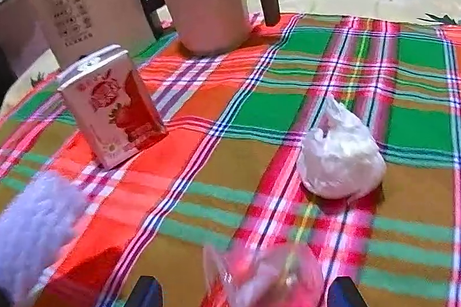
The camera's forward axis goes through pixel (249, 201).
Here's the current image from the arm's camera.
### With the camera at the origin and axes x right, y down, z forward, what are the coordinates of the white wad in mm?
47, -17, 157

